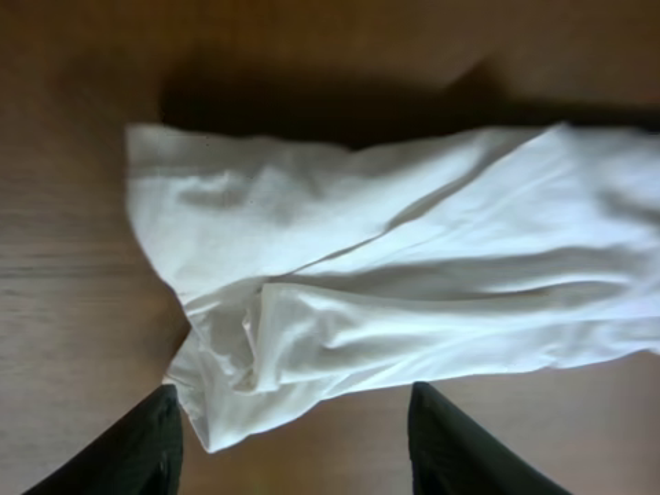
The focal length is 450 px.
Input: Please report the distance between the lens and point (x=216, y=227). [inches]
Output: 7.1 in.
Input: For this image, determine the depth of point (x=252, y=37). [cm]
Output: 16.7 cm.
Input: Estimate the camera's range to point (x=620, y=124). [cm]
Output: 21.1 cm.
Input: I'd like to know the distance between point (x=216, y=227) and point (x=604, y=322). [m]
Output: 0.220 m.
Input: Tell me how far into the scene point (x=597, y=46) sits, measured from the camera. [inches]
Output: 7.5 in.
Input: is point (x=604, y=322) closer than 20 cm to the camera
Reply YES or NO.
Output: NO.
